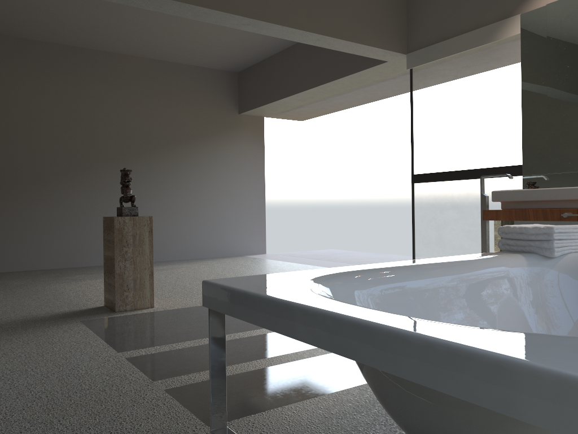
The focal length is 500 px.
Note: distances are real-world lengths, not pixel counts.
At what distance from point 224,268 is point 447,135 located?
3.80 m

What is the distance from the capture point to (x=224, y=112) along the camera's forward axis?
8.07 m

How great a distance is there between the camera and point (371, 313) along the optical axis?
104 cm

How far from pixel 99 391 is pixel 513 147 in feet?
20.1

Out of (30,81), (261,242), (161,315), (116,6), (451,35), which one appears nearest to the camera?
(161,315)

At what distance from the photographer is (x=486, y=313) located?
2.03 meters

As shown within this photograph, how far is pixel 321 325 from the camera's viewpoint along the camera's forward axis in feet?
3.55

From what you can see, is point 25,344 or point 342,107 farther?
point 342,107

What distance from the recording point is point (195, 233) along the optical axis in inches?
306

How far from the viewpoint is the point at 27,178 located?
648 centimetres

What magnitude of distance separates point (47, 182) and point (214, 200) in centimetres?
243

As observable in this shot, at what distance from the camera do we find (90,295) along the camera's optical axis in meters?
4.41

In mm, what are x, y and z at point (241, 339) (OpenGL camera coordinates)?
(-270, -720, -2832)

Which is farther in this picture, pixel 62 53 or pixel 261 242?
pixel 261 242

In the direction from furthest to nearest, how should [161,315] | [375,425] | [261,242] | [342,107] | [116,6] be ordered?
1. [261,242]
2. [342,107]
3. [116,6]
4. [161,315]
5. [375,425]

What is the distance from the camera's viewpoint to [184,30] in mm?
6266

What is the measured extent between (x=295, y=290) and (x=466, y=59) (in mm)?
10304

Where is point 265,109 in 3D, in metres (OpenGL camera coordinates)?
(-0.37, 1.60, -7.86)

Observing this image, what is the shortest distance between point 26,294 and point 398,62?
437 cm

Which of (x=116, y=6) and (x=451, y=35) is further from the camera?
(x=116, y=6)

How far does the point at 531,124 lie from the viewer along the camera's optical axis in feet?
13.3

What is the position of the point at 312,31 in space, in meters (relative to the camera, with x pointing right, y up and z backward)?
(0.22, 1.61, -4.49)

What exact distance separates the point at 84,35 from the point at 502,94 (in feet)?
18.4
